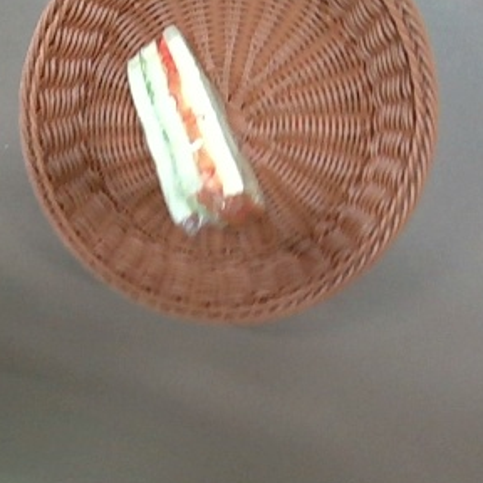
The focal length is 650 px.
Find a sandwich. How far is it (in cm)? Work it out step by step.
Pixel: (207, 176)
Edge pixels: (150, 150), (225, 116)
Apparent size = √((225 - 150)² + (150 - 116)²) = 82 px
Physical size ≈ 5.4 cm
Distance from the camera = focal length × physical size / apparent size = 650 × 5.4 / 82 = 42.8 cm
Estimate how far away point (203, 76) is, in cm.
45.0
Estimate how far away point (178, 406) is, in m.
0.595
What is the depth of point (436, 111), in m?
0.441
